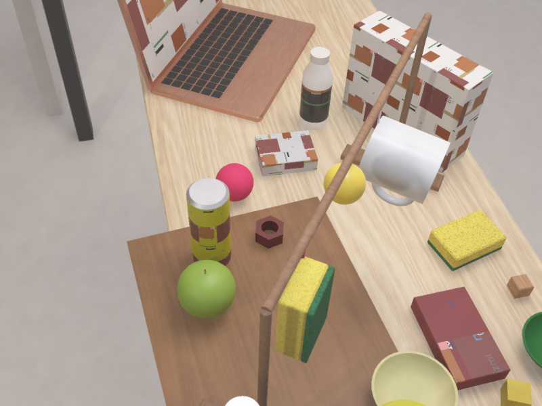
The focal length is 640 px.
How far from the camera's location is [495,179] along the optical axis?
7.262ft

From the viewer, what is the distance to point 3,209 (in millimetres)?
2058

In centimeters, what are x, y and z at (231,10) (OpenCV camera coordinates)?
(-7.9, -38.6, 127.8)

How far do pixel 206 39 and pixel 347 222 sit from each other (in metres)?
0.498

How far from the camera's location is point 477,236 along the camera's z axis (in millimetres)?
886

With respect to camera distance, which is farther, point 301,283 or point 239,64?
point 239,64

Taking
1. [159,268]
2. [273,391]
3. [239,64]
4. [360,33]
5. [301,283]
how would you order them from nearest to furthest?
[301,283] → [273,391] → [159,268] → [360,33] → [239,64]

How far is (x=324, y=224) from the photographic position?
0.926 metres

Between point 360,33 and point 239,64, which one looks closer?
point 360,33

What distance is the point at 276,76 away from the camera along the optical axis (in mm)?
1140

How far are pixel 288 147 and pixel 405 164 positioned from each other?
0.325 metres

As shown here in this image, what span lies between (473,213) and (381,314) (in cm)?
21.4

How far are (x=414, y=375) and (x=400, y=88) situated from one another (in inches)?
17.32

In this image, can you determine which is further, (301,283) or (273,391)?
(273,391)

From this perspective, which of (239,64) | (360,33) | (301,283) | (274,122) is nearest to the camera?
(301,283)

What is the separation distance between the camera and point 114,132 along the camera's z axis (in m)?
2.318

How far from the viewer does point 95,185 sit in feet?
7.023

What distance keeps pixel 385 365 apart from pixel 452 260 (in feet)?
0.632

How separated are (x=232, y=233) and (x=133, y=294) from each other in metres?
1.033

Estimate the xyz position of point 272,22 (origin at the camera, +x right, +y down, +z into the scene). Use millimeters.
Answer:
(2, -355, 1255)

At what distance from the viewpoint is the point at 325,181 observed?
63.7cm

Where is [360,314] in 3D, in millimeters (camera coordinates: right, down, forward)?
(116, 145, 825)

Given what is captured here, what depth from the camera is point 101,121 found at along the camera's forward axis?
7.726ft
